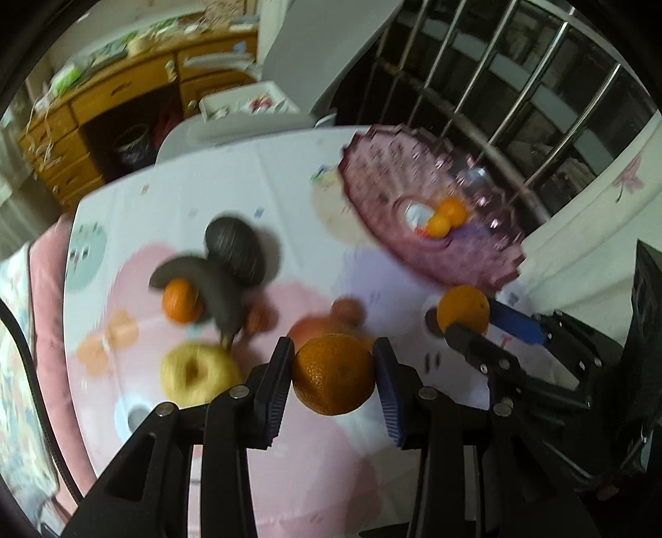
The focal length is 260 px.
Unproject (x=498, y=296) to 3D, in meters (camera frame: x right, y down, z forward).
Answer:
(0.252, 0.022, 0.319)

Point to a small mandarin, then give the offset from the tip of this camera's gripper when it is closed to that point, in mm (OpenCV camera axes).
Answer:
[180,300], offset (-138, -17, 77)

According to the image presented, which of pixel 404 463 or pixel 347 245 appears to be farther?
pixel 347 245

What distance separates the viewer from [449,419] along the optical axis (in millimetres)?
63

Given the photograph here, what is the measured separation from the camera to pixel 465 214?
0.322 meters

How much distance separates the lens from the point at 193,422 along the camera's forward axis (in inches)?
2.67

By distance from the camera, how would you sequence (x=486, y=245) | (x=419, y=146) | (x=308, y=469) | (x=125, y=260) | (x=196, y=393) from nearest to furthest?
1. (x=196, y=393)
2. (x=308, y=469)
3. (x=125, y=260)
4. (x=486, y=245)
5. (x=419, y=146)

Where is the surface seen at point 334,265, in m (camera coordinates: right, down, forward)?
(0.006, -0.018, 0.293)

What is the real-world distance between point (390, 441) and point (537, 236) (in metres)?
0.341

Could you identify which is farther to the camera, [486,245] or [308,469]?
[486,245]

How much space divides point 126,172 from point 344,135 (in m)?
1.304

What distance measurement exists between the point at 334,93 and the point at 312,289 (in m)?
0.446

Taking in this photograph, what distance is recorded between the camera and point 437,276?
229mm

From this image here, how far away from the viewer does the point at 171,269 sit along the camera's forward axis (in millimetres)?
225

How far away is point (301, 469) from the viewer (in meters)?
0.199

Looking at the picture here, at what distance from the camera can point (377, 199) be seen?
1.098 ft

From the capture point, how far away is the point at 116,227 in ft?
0.865

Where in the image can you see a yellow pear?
(195, 375)

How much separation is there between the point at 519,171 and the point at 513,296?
0.275 metres

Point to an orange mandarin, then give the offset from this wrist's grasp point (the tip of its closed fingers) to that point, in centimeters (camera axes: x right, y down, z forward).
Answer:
(333, 375), offset (0.2, 0.4, -3.0)
